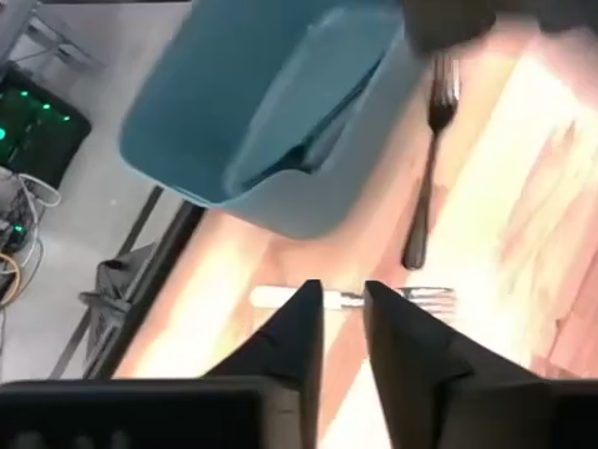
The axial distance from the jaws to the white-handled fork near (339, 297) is 18.2 cm.
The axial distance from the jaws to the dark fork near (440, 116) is 24.3 cm.
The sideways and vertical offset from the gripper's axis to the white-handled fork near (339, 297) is 1.6 cm right and 10.3 cm down.
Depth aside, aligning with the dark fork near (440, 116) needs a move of 9.9 cm right and 2.9 cm up.
